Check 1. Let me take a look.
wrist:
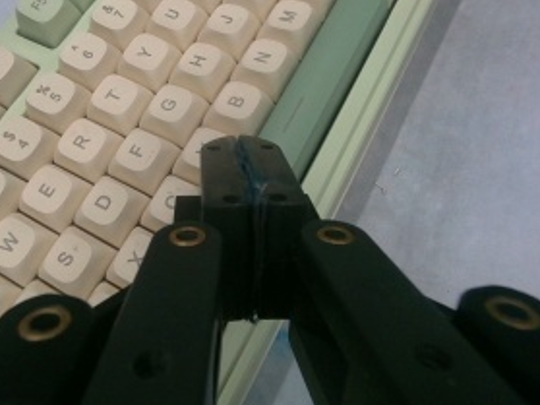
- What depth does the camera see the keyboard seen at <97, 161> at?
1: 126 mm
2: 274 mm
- 1
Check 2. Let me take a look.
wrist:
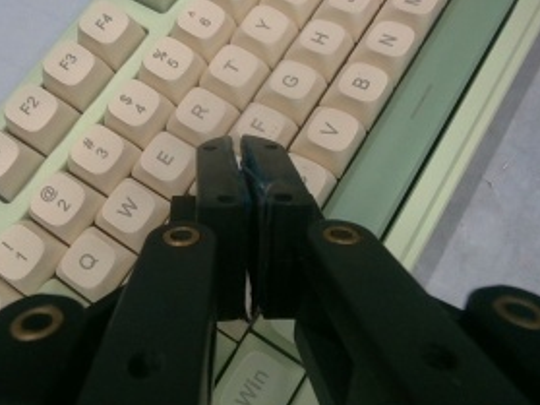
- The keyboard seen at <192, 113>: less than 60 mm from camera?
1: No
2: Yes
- 1
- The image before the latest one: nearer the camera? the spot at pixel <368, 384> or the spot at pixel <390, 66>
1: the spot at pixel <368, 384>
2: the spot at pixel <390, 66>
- 1
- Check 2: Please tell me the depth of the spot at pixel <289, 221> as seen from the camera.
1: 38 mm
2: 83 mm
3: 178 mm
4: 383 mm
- 2
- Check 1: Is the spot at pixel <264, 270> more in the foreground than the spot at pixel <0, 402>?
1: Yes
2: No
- 2
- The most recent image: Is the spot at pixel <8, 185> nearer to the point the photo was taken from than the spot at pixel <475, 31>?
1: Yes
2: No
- 1
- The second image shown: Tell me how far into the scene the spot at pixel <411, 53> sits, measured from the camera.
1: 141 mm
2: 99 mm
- 1
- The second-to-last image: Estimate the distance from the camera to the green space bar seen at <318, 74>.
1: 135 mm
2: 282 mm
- 1
